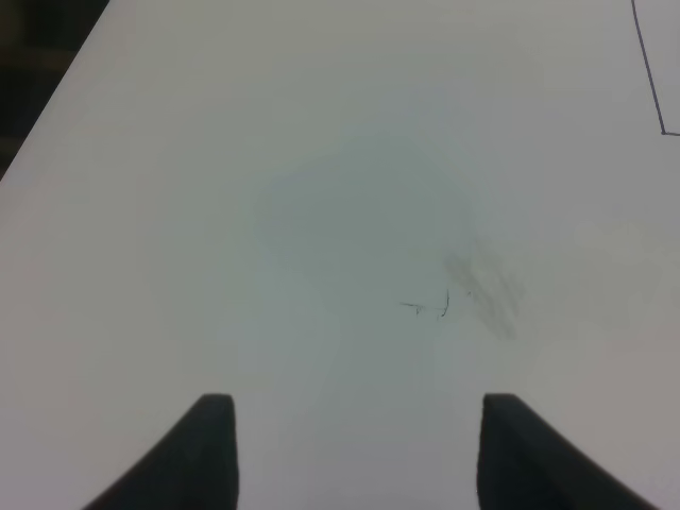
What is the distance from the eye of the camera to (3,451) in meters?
0.338

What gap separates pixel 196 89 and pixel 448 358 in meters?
0.274

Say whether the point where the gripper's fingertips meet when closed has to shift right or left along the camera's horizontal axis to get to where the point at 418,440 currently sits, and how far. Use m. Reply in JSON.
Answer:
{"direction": "right", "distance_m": 0.036}

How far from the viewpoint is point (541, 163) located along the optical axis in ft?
1.505

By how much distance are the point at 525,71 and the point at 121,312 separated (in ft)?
1.148

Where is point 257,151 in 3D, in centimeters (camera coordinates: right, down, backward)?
(-6.2, -7.6, -45.4)

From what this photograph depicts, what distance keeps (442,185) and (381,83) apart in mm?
106

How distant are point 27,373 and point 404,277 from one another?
22.4cm

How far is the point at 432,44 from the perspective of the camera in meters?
0.523

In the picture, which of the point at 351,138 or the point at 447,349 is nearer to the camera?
the point at 447,349

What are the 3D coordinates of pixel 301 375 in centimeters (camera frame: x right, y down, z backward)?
(-2.5, 6.6, -36.6)

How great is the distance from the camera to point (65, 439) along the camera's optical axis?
1.122 ft

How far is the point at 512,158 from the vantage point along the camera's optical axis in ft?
1.508

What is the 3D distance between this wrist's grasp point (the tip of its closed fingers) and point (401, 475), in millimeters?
232

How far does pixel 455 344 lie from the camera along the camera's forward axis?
380 millimetres

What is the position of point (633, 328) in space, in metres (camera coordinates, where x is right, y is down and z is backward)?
(0.173, 0.042, -0.391)

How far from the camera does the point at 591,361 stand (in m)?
0.378

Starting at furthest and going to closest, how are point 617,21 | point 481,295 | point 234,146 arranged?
point 617,21, point 234,146, point 481,295

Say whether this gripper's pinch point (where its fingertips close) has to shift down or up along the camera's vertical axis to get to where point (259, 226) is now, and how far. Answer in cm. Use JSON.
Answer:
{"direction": "up", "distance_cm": 5.1}

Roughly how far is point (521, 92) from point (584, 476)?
1.463 feet

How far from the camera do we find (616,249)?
42.2 cm

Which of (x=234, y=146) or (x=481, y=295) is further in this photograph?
(x=234, y=146)

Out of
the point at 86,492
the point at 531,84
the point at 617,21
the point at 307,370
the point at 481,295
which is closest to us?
the point at 86,492

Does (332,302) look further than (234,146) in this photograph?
No

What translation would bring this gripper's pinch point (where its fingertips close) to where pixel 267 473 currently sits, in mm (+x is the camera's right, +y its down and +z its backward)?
(-44, 81, -213)

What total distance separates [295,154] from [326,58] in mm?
102

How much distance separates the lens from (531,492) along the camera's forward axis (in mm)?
96
